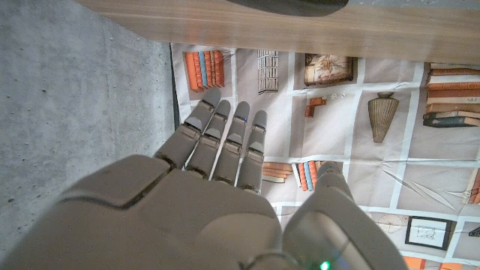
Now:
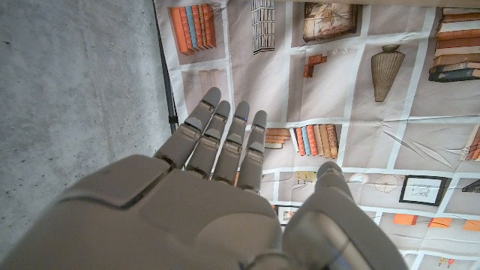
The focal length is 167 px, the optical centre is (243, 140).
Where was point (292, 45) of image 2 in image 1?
[294, 88]
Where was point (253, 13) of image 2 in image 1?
[259, 59]
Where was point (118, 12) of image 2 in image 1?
[139, 56]
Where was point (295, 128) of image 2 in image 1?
[297, 164]
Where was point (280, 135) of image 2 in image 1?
[283, 169]
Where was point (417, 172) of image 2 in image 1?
[420, 213]
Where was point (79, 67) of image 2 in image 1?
[100, 106]
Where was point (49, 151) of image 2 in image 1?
[62, 185]
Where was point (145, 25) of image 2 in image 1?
[160, 65]
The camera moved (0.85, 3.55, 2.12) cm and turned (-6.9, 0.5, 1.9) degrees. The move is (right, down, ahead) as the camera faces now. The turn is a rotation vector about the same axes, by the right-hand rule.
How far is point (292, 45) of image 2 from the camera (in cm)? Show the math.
Same point in image 1: (294, 88)
Lens distortion: small, but non-square pixels can throw off triangulation
Depth ≈ 47.7 cm
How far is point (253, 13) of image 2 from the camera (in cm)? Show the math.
Same point in image 1: (259, 59)
Lens distortion: small, but non-square pixels can throw off triangulation
Depth ≈ 46.8 cm
